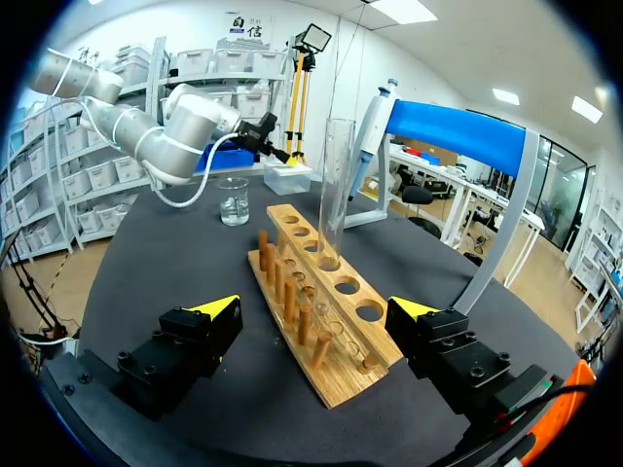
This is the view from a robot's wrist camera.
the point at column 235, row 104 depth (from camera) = 54.0 inches
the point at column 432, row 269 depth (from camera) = 12.6 inches
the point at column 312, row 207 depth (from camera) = 19.4 inches
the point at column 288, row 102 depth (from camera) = 61.4 inches
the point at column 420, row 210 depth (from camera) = 91.1 inches
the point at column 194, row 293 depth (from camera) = 9.1 inches
